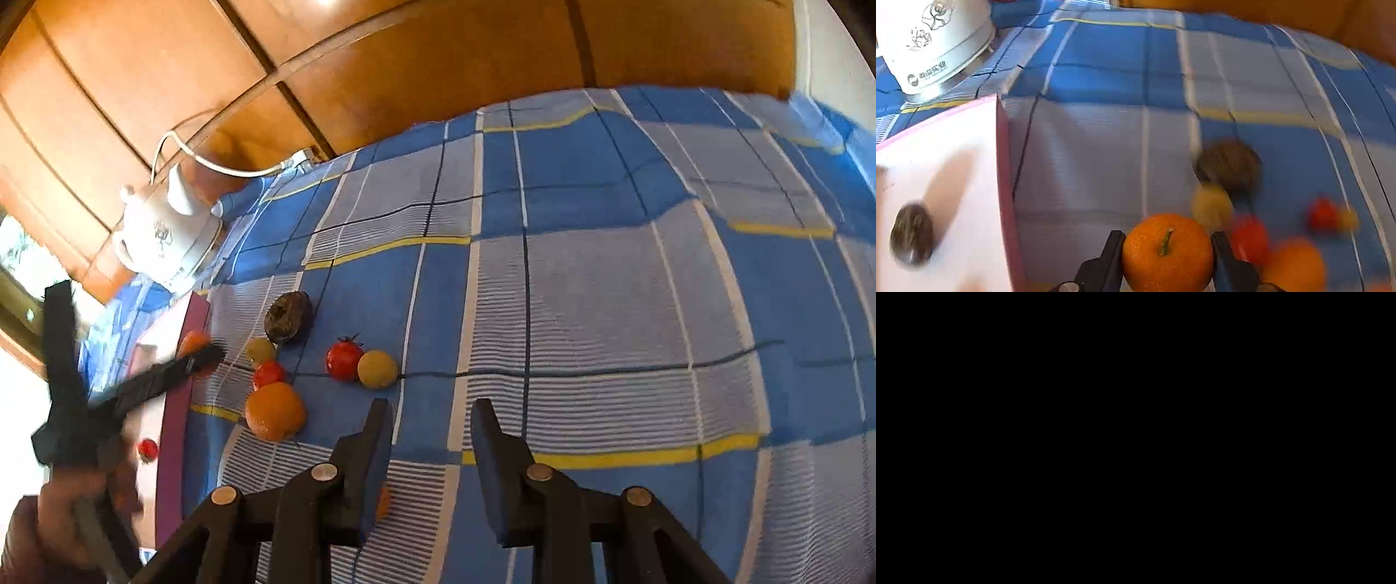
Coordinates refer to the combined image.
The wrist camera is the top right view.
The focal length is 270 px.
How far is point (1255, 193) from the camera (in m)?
0.195
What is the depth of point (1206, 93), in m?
0.249
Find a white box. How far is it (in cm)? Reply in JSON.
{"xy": [962, 213], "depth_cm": 14.9}
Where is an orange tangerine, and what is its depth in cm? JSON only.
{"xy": [1166, 259], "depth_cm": 9.4}
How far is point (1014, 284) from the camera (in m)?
0.111
